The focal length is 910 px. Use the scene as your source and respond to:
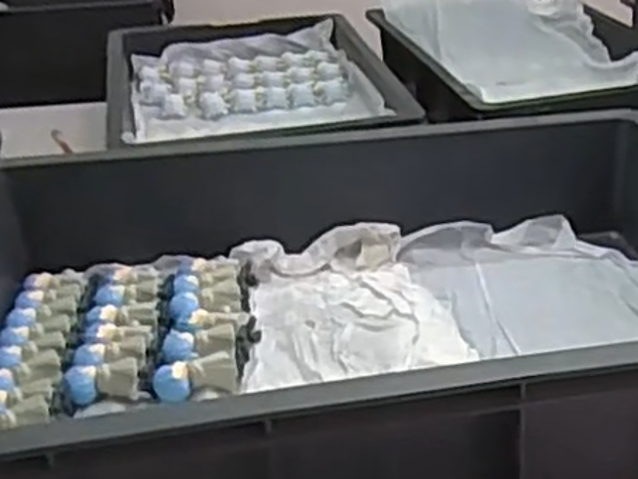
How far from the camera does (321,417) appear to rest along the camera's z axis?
47.2cm

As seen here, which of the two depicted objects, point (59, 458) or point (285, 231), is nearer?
point (59, 458)

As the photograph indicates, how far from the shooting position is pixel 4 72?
221.4 cm

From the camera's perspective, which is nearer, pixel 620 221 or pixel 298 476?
pixel 298 476

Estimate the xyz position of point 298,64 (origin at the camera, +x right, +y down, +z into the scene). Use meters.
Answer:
(-0.021, -0.228, 1.233)

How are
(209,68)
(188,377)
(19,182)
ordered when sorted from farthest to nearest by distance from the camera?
1. (209,68)
2. (19,182)
3. (188,377)

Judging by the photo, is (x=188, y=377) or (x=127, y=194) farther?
(x=127, y=194)

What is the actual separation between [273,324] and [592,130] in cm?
33.2

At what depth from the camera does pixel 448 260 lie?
831mm

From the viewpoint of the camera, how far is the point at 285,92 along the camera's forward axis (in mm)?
1135

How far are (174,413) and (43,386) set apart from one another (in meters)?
0.228

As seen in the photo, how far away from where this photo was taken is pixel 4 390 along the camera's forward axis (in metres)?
0.664

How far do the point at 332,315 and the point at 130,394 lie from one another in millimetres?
170

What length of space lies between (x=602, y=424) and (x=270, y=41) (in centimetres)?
90.2

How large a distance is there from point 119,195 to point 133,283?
0.085m

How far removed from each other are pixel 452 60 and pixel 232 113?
0.323 m

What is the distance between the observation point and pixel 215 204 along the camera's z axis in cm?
83.5

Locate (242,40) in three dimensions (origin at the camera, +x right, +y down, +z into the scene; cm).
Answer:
(-9.6, -26.5, 128.0)

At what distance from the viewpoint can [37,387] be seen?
0.659 metres

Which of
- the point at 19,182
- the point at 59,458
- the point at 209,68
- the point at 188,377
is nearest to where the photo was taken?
the point at 59,458

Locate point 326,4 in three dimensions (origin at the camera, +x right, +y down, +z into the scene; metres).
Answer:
(0.032, -0.615, 2.477)

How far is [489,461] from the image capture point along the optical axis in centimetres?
48.7

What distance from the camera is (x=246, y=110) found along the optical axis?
1115 millimetres
